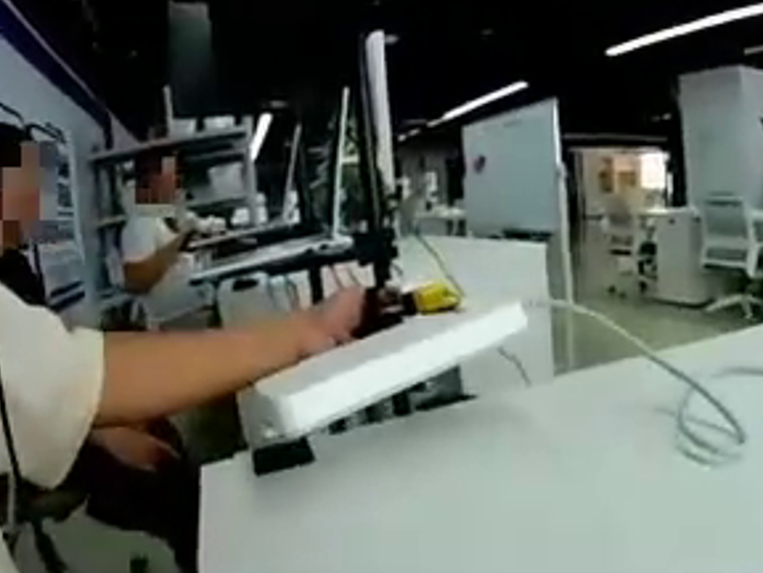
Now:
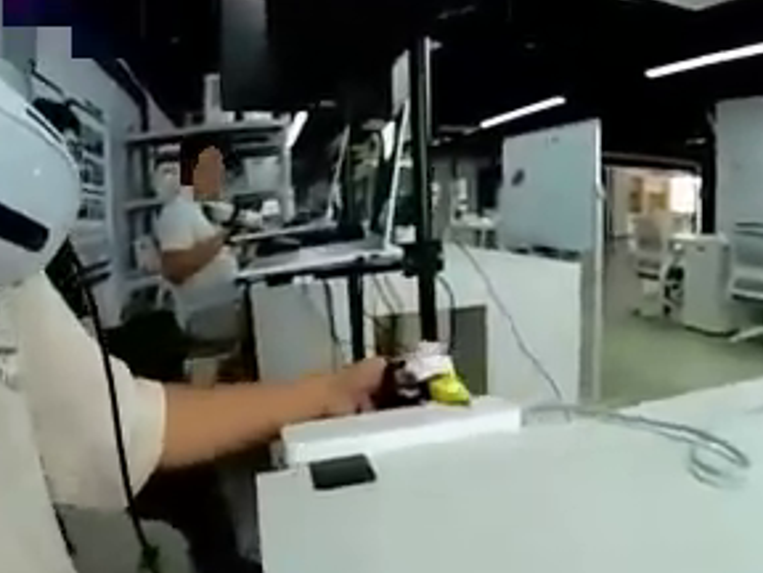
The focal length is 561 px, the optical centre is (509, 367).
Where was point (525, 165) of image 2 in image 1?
[486, 151]
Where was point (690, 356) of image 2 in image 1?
[665, 329]
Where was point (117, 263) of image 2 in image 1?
[90, 283]
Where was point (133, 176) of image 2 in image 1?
[101, 194]
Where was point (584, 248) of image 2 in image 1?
[552, 228]
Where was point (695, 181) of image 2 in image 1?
[664, 157]
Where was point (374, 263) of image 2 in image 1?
[325, 254]
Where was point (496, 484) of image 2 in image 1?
[436, 459]
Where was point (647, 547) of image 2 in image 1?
[587, 513]
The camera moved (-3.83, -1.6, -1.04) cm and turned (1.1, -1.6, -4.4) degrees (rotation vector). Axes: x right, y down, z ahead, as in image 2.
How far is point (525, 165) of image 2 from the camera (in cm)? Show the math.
In image 1: (486, 151)
Lens distortion: too large to triangulate
Estimated depth ~ 274.2 cm
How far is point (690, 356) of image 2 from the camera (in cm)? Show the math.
In image 1: (665, 329)
Lens distortion: small
Without the rotation = (665, 329) rotated by (-1.1, 1.6, 4.4) degrees = (684, 352)
Disparity in x = 684 - 690 = -6 px, too small to triangulate
Estimated depth ~ 356.2 cm
